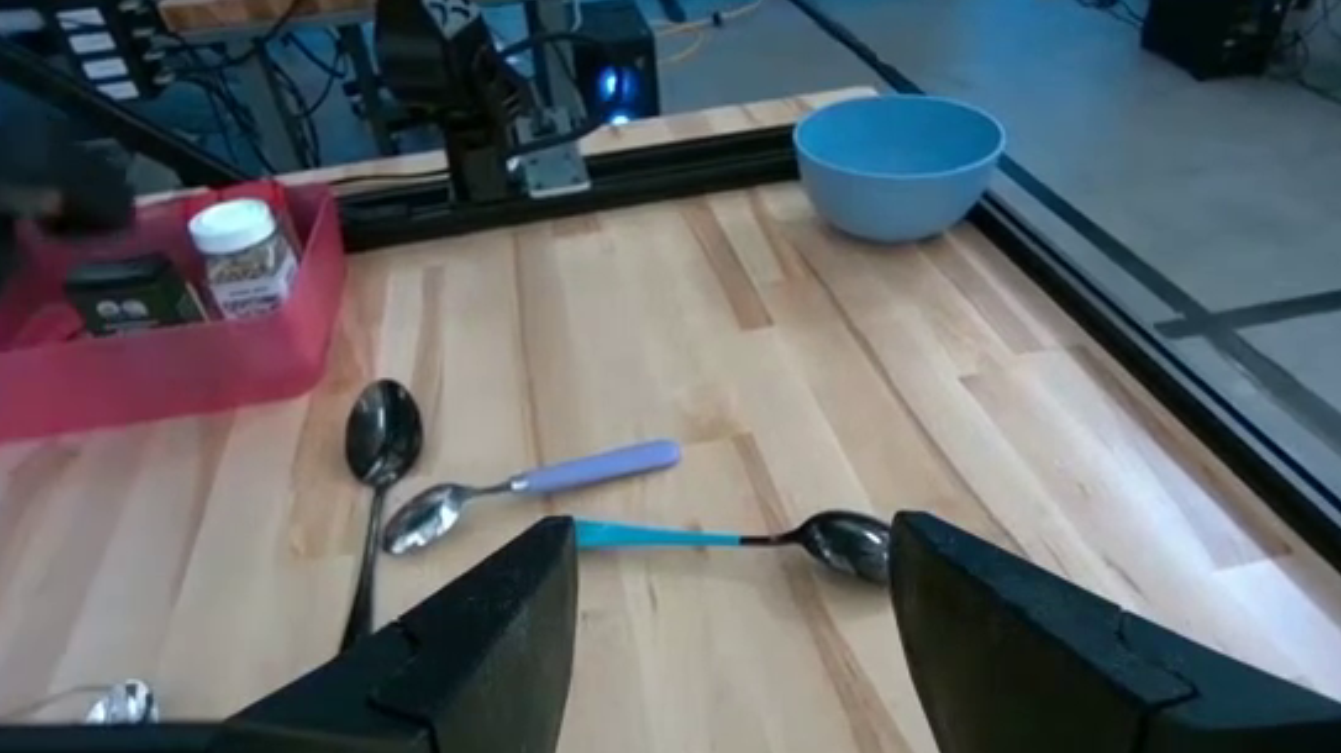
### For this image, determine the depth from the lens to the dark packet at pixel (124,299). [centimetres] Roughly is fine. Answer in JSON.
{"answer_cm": 49}

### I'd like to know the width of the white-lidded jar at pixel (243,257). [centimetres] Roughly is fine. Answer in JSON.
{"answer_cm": 5}

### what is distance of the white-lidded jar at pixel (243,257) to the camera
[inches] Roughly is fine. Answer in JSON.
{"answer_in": 19}

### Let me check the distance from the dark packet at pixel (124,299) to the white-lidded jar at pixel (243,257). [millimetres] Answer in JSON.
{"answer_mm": 84}

